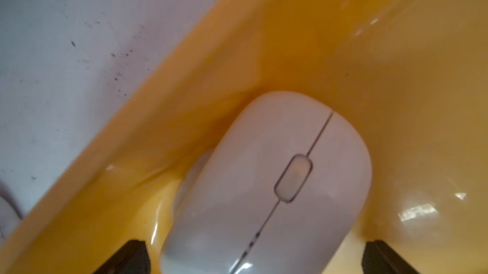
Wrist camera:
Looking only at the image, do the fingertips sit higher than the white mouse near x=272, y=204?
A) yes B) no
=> B
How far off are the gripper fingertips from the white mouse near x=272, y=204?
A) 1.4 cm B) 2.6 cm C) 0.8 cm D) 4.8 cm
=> B
